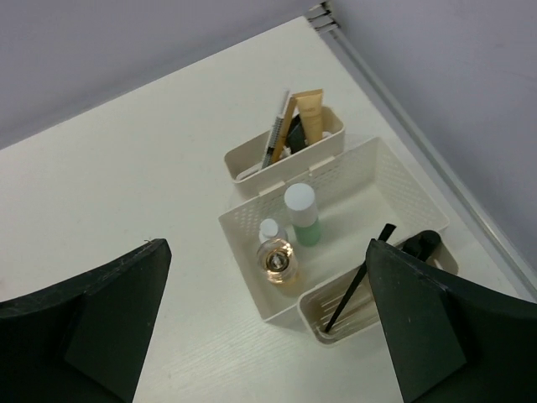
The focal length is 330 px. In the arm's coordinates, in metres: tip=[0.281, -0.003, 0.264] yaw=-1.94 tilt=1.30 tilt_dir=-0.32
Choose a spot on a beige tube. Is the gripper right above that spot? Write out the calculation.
Beige tube: at (310, 100)
Spot straight below the gripper: (295, 294)
Error right in the picture ≈ 0.024 m
Error up in the picture ≈ 0.179 m
Picture right, in the arm's axes = (cos(yaw), sin(yaw)) = (cos(-1.94), sin(-1.94)) = (-0.361, -0.933)
Picture up, in the arm's axes = (-sin(yaw), cos(yaw)) = (0.933, -0.361)
Move = error right × picture right + error up × picture up = 0.024 × (-0.361, -0.933) + 0.179 × (0.933, -0.361) = (0.158, -0.087) m
Goal = tip + move = (0.281, -0.003) + (0.158, -0.087) = (0.439, -0.090) m
Distance to move = √(0.158² + (-0.087)²) = 0.180 m
Lined up (within 0.02 m)? 0.180 ≥ 0.02, so no
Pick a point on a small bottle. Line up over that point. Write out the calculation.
Small bottle: at (299, 197)
Spot straight below the gripper: (295, 294)
Error right in the picture ≈ 0.006 m
Error up in the picture ≈ 0.093 m
Picture right, in the arm's axes = (cos(yaw), sin(yaw)) = (cos(-1.94), sin(-1.94)) = (-0.361, -0.933)
Picture up, in the arm's axes = (-sin(yaw), cos(yaw)) = (0.933, -0.361)
Move = error right × picture right + error up × picture up = 0.006 × (-0.361, -0.933) + 0.093 × (0.933, -0.361) = (0.085, -0.039) m
Goal = tip + move = (0.281, -0.003) + (0.085, -0.039) = (0.366, -0.042) m
Distance to move = √(0.085² + (-0.039)²) = 0.094 m
Lined up before the move (within 0.02 m)? 0.094 ≥ 0.02, so no
